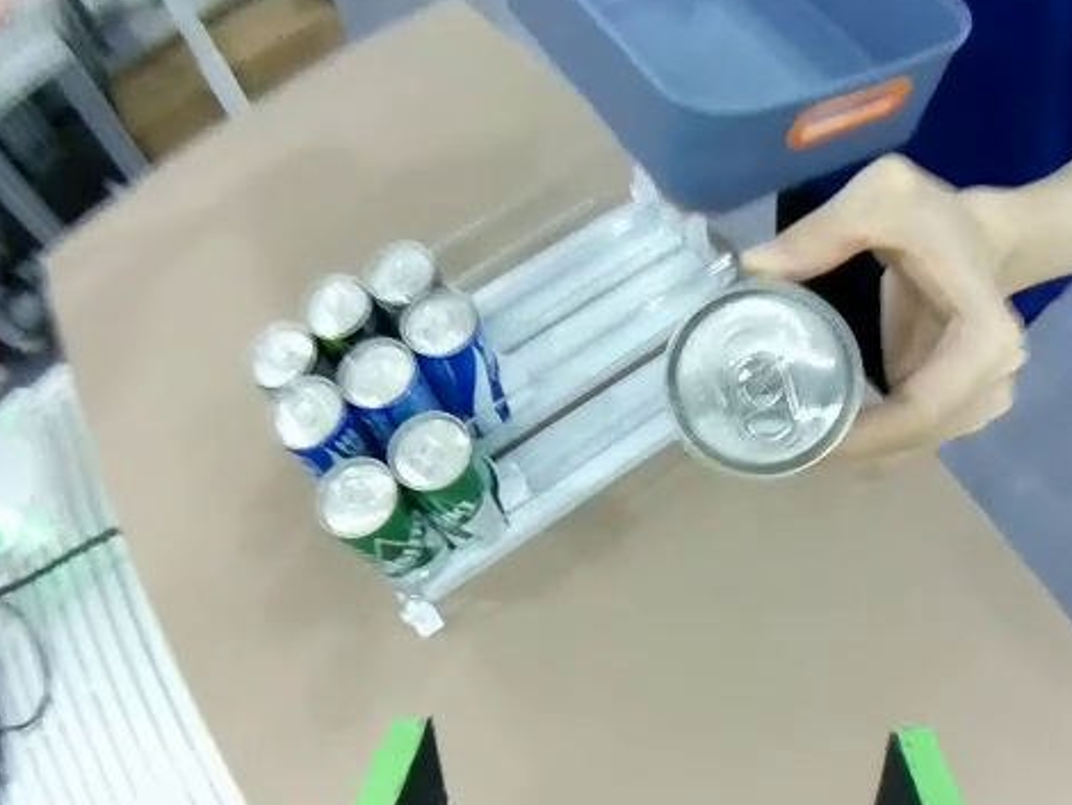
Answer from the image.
Edge to edge, how wide is the green can at <436, 461>?
5.1cm.
Measure how far the blue can at <315, 427> and the green can at <436, 461> are from each other.
8.8cm.
what depth is the blue can at <315, 427> at
49.2cm.
Find the distance between the green can at <436, 461> and the camera.
48.3cm.
